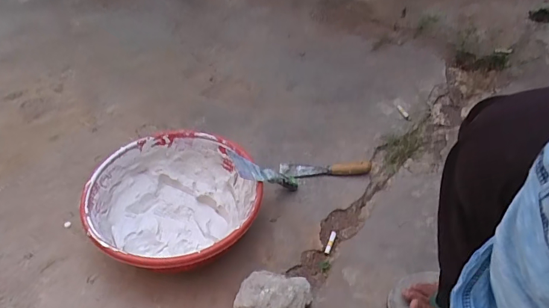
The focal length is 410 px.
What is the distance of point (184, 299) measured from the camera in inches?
23.89

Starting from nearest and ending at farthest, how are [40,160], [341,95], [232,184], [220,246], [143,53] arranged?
[220,246] < [232,184] < [40,160] < [341,95] < [143,53]

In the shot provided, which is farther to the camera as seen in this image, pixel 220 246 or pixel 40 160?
pixel 40 160

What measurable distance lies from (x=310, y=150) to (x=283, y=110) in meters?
0.145

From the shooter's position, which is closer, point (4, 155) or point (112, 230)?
point (112, 230)

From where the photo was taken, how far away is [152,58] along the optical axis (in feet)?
3.640

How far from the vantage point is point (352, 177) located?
77.5 cm

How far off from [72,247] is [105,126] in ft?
1.041

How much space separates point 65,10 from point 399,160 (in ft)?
3.799

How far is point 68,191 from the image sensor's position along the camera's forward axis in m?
0.753

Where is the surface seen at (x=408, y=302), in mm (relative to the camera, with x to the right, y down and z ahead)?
(190, 211, 580)

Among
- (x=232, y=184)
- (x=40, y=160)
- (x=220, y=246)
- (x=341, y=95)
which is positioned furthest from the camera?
(x=341, y=95)

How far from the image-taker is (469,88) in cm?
104.0

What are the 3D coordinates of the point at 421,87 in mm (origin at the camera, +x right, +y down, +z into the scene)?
(361, -163, 1016)

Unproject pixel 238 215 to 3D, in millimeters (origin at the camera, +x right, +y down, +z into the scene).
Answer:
(-59, 101, 683)

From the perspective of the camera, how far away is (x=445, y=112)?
3.142 feet

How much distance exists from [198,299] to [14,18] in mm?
1210

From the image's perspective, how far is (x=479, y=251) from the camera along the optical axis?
0.276 m

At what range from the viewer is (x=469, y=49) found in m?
1.127

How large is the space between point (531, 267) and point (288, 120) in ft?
2.414

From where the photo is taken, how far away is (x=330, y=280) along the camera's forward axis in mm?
634

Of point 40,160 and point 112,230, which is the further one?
point 40,160

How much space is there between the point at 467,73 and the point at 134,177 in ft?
2.873
